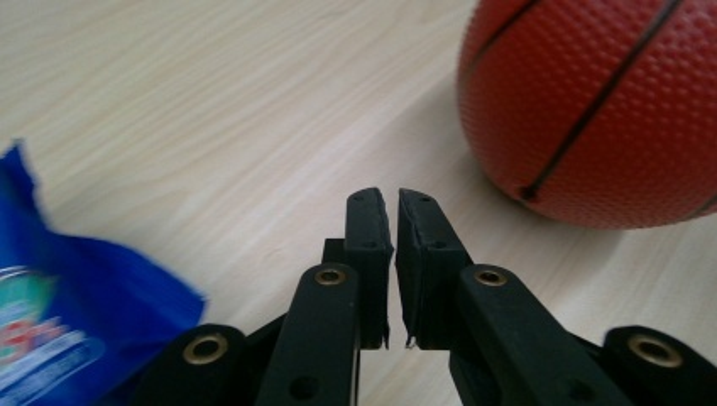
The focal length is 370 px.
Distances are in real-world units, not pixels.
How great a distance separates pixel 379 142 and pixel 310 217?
0.196 feet

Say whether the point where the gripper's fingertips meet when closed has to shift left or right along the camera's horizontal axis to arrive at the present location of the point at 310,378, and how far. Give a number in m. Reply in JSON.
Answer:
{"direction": "left", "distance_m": 0.016}

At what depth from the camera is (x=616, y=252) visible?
0.174 meters

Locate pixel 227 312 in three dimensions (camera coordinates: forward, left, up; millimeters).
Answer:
(160, 57, -47)

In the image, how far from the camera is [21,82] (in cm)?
23.4

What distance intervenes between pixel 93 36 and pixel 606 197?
1.069ft

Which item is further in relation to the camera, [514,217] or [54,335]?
[514,217]

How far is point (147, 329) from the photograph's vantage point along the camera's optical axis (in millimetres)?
113

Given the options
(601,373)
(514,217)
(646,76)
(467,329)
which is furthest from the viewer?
(514,217)

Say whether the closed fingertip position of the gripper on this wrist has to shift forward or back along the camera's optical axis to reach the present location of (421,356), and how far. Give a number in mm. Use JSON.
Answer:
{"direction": "forward", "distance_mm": 37}

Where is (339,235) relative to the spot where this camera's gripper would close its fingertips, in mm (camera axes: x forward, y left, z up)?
(64, 19, -8)

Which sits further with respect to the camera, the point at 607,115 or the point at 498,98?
the point at 498,98

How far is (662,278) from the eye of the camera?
16.8cm

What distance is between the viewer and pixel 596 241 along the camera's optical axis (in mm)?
178

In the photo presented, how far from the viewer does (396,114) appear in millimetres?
220

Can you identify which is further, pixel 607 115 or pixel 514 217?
pixel 514 217

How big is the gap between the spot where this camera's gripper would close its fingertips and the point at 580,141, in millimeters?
70

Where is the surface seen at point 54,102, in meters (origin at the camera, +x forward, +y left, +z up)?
(0.225, 0.188, 0.062)

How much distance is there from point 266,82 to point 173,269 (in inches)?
5.07

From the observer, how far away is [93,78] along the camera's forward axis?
0.236 metres

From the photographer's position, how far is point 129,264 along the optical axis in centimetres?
12.2

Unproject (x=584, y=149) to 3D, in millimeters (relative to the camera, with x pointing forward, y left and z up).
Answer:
(122, -75, 18)

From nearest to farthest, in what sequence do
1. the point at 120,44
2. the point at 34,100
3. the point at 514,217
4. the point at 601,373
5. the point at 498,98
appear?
1. the point at 601,373
2. the point at 498,98
3. the point at 514,217
4. the point at 34,100
5. the point at 120,44

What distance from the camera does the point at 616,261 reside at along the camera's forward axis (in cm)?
17.2

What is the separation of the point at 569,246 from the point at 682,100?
0.289 feet

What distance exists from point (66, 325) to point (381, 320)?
0.084m

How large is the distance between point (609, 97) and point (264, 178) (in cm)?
15.3
